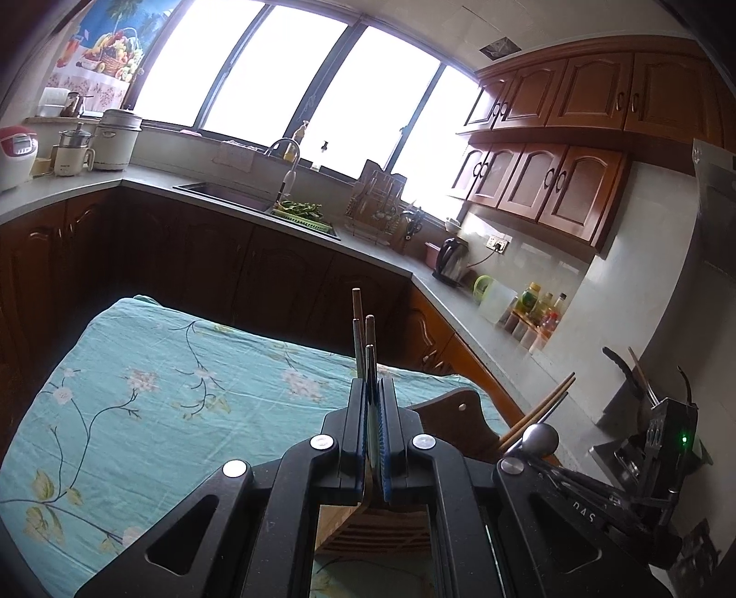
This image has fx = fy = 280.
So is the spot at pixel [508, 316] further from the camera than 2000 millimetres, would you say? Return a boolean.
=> False
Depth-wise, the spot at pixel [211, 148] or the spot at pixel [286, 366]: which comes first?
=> The spot at pixel [286, 366].
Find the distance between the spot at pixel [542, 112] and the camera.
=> Around 1004 millimetres.
